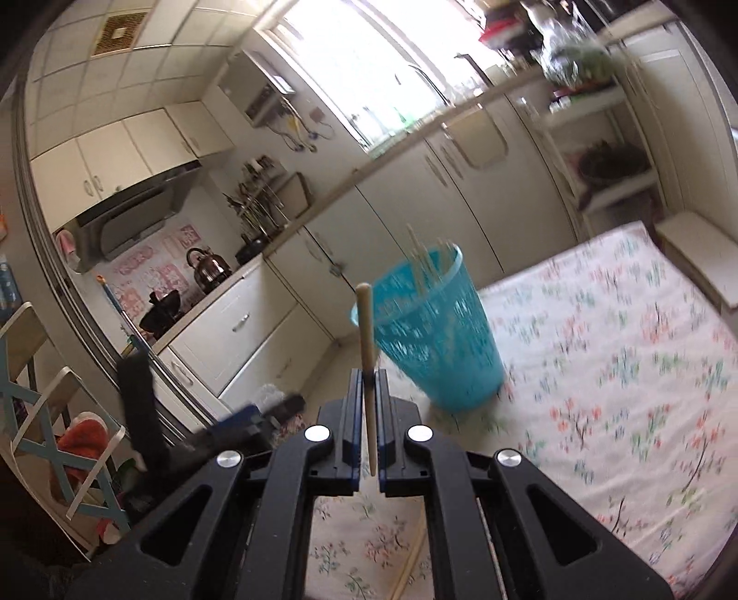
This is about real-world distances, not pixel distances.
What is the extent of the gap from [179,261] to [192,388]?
3.440 ft

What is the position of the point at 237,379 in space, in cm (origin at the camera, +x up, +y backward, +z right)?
(-33.9, -124.7, -64.3)

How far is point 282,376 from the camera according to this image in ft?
4.769

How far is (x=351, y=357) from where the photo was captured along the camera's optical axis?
162.5 cm

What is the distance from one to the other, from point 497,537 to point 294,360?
158.0 cm

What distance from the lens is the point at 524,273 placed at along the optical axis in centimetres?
43.6

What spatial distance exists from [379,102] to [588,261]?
1.584 meters

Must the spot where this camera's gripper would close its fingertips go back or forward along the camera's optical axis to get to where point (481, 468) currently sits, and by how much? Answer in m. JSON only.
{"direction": "back", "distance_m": 0.059}

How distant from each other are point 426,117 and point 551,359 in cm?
157.7

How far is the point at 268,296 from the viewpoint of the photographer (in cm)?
155.1

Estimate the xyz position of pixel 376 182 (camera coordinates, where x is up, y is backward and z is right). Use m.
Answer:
(0.540, -1.123, 0.030)

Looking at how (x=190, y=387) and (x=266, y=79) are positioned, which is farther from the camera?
(x=266, y=79)

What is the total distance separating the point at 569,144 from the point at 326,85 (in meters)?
1.480

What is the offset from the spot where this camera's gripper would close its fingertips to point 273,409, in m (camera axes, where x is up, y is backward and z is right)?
(-0.037, -0.064, -0.073)

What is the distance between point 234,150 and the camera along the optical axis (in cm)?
177.4

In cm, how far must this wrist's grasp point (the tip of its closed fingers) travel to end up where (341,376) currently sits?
143.4

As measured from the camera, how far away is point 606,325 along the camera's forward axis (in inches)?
9.59

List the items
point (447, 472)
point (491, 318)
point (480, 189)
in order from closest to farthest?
1. point (447, 472)
2. point (491, 318)
3. point (480, 189)

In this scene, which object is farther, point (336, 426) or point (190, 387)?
point (190, 387)

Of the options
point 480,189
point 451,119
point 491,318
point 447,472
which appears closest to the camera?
point 447,472

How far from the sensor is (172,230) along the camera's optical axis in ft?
5.358

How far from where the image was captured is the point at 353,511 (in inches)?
10.45

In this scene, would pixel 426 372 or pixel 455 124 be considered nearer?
pixel 426 372

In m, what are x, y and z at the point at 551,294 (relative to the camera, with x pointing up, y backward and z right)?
(0.022, -0.353, 0.266)

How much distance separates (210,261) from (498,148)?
1.629m

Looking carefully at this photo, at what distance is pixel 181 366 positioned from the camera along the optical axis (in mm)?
1043

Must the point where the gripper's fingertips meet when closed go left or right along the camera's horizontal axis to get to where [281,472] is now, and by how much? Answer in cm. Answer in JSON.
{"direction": "left", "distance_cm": 2.4}
